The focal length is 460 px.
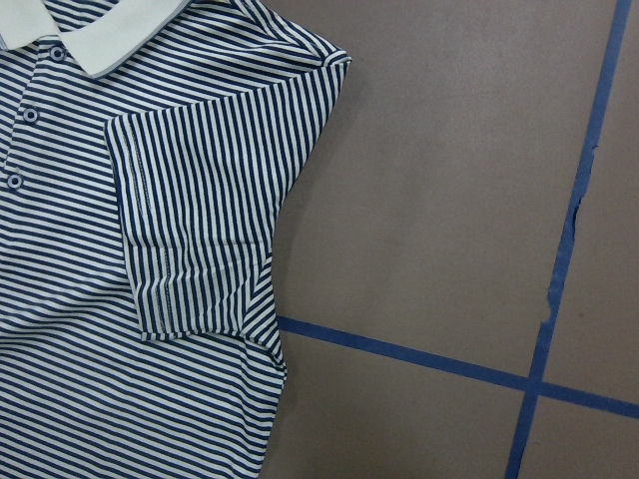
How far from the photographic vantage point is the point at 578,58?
0.33 metres

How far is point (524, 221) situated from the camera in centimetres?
32.8

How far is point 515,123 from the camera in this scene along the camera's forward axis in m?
0.33

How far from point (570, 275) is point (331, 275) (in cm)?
16.8

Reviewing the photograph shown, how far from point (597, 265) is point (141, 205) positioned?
325 mm

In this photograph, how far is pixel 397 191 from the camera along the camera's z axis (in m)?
0.33

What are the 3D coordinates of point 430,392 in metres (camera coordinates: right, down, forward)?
(0.077, 0.109, 0.325)

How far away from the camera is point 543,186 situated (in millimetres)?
329

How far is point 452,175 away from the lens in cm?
33.1

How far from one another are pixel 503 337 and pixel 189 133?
26.7 centimetres

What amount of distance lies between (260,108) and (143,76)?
90 mm

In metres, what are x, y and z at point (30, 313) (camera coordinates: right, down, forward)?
(-0.205, 0.054, 0.326)

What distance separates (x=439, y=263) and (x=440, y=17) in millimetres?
180

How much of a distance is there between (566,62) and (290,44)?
0.655ft

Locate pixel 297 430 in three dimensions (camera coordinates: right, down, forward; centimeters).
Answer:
(-1.7, 13.6, 32.7)

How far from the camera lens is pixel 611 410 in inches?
12.66

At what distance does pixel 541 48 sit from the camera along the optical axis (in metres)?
0.33

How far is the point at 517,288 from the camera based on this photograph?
0.33 m
